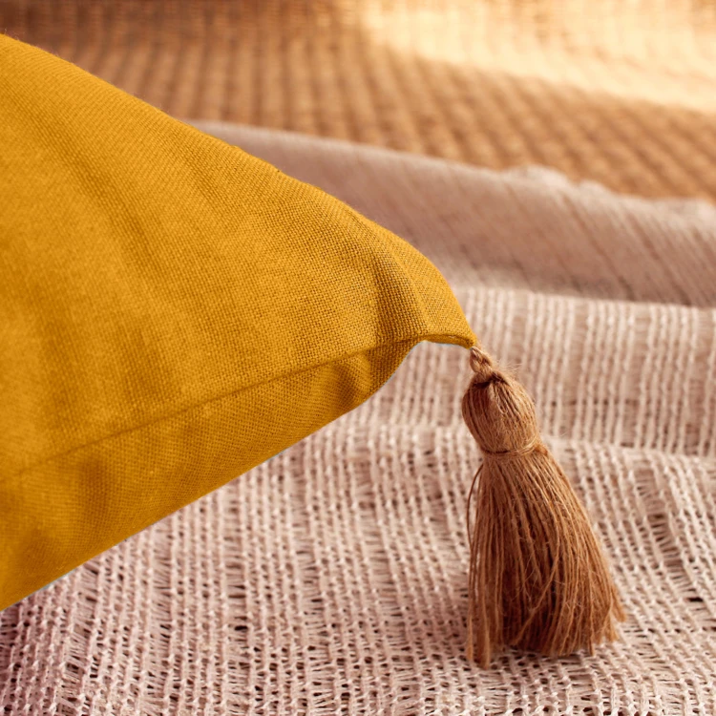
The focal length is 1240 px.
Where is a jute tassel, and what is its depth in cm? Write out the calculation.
Position in the image: (528, 534)
Endpoints: (476, 347), (554, 654)
Size in the image = sqrt((554 - 476)^2 + (654 - 347)^2) = 317 px
True size ≈ 8.5 cm
Depth = focal length * true size / size in the image = 1240 * 8.5 / 317 = 33.2 cm
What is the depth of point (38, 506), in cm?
27.2
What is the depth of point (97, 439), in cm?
27.5
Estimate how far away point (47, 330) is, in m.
0.272
